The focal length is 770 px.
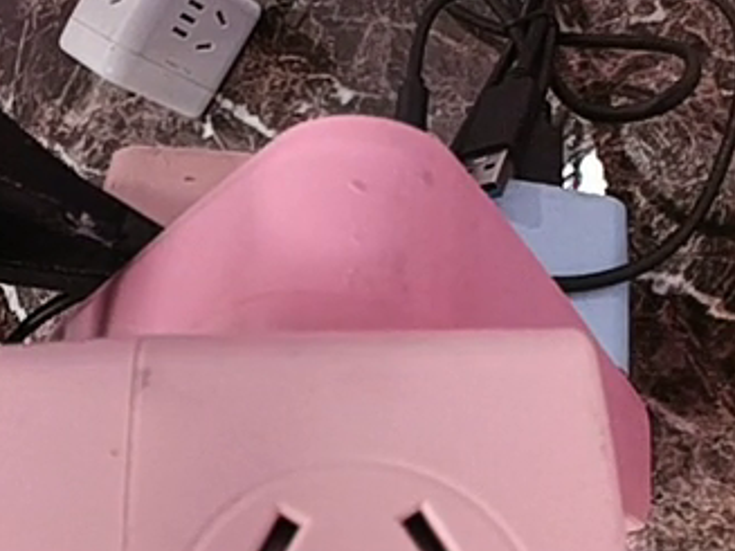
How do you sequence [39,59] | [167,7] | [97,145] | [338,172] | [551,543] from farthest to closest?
[39,59] → [97,145] → [167,7] → [338,172] → [551,543]

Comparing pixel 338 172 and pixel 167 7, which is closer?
pixel 338 172

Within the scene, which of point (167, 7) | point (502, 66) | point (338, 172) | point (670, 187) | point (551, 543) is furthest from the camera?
point (167, 7)

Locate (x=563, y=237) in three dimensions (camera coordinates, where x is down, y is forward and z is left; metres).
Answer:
(-0.009, 0.169, -0.044)

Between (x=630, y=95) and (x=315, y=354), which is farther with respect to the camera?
(x=630, y=95)

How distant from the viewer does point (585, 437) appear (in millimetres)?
65

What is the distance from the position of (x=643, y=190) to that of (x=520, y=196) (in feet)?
0.211

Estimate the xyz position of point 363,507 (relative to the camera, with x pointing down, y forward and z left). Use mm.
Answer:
(19, 61, 0)

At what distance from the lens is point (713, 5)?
0.699 feet

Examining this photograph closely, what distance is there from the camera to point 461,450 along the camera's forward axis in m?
0.064

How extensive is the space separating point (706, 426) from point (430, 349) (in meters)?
0.153

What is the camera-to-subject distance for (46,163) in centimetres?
12.4

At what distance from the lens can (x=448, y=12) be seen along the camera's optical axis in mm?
264

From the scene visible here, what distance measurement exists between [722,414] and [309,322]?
0.152m

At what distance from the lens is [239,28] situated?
0.311 m

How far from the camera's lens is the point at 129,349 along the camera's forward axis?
6.8 cm

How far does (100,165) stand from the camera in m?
0.366

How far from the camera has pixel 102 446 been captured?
0.204 feet

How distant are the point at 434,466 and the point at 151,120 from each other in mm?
317

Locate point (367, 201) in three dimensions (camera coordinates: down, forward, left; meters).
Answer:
(-0.008, 0.088, 0.000)

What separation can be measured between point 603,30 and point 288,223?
0.183 m

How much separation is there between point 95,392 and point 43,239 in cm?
9.0

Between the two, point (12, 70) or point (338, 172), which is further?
point (12, 70)
